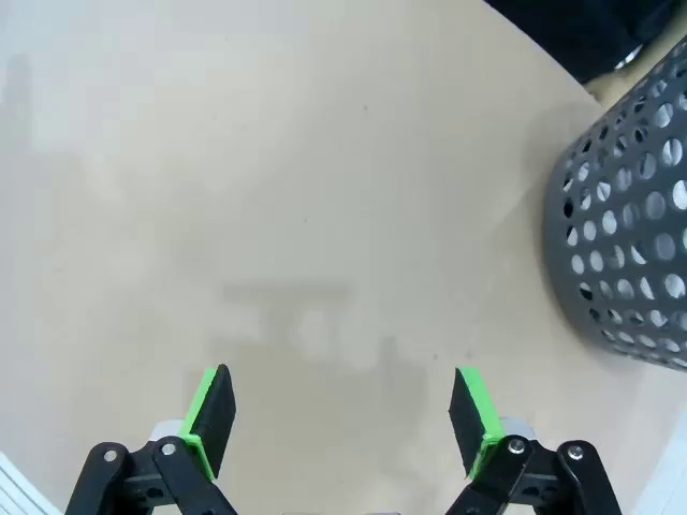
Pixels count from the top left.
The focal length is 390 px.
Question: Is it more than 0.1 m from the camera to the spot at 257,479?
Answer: Yes.

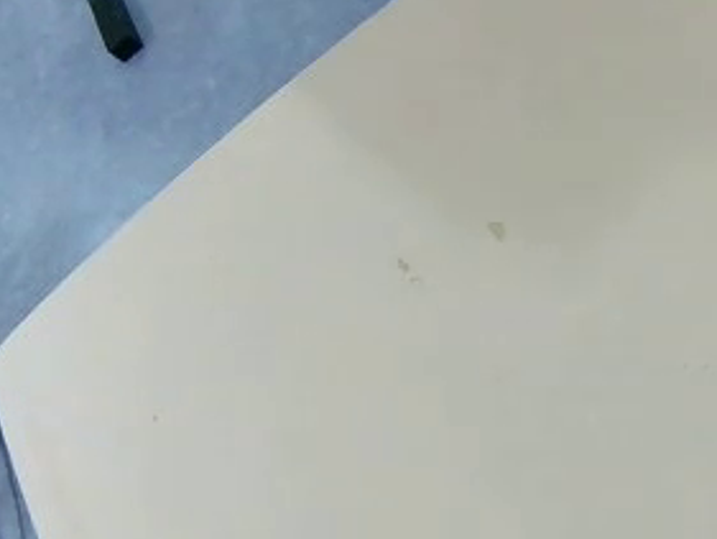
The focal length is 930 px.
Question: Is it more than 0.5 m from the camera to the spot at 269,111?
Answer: Yes.

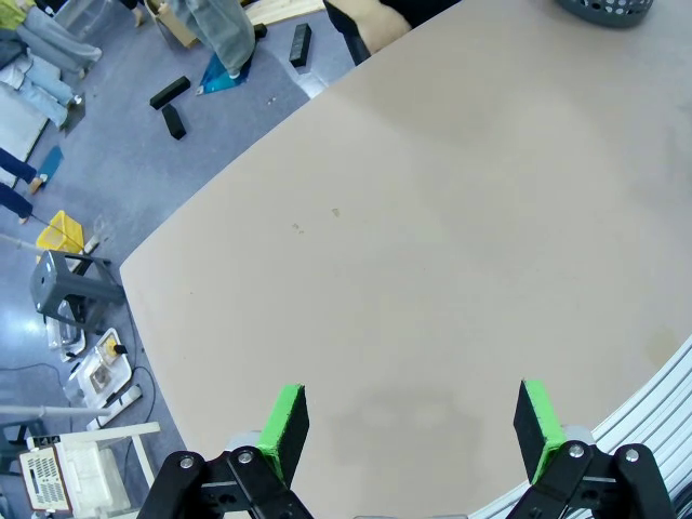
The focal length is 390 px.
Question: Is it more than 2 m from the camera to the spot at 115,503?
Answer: No.

